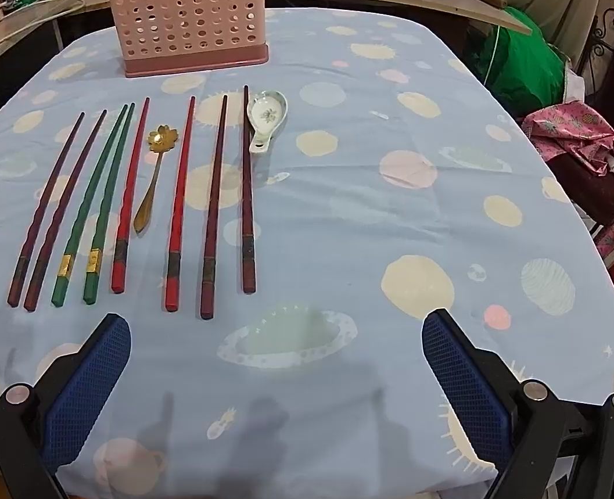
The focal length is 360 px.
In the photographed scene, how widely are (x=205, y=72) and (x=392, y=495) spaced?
0.427 metres

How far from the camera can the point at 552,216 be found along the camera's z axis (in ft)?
0.850

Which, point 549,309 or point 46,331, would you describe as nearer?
point 46,331

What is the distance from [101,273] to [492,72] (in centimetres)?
102.3

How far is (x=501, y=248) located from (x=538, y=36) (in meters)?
0.972

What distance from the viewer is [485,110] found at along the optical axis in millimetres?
359

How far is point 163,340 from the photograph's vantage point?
187 millimetres

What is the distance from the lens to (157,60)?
1.194ft

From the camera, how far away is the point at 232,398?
0.562 feet

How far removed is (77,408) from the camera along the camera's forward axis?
0.072 meters

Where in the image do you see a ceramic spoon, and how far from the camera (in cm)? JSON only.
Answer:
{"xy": [266, 117], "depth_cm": 31.1}

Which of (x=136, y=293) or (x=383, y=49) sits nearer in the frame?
(x=136, y=293)

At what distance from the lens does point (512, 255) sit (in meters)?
0.233

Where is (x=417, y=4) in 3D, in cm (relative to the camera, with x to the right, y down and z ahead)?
(24.5, -50.0, 60.0)

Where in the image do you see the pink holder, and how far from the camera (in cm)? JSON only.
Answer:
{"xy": [189, 13], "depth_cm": 32.1}

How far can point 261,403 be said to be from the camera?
0.171 meters

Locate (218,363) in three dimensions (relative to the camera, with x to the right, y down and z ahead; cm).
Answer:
(-4.6, 6.2, 18.2)

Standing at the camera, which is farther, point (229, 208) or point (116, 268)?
point (229, 208)

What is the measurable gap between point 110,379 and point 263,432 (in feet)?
0.309
